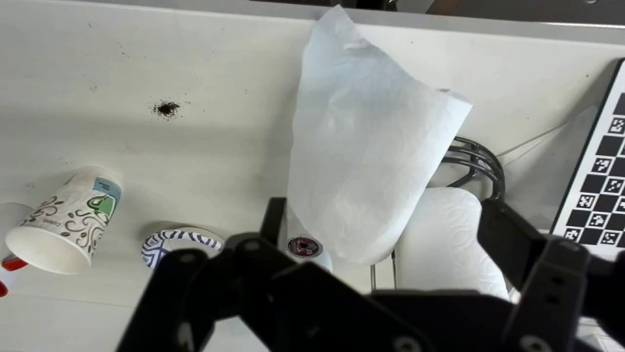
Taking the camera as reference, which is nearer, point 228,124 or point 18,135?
point 228,124

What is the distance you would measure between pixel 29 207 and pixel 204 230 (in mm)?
263

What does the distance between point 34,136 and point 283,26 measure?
0.345 meters

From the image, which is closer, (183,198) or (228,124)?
(228,124)

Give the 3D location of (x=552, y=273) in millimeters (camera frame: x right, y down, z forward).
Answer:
(62, 25, 93)

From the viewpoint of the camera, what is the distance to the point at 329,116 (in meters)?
0.297

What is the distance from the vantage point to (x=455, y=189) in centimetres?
37.5

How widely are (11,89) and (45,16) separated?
0.113 m

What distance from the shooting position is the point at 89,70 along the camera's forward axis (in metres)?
0.369

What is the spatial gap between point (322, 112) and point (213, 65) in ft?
0.426

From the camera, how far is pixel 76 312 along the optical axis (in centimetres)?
77.4

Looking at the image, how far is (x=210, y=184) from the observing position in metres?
0.470

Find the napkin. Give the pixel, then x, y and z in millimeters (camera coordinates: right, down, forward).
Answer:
[361, 146], at (37, -25, 286)

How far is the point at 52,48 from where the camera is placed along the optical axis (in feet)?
1.165

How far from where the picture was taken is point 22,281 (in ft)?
2.305

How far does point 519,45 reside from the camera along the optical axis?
1.035ft

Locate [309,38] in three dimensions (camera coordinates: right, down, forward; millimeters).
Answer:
(-5, -127, 328)

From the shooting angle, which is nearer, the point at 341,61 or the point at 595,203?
the point at 341,61

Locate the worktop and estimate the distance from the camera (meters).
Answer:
(219, 63), 0.352 meters
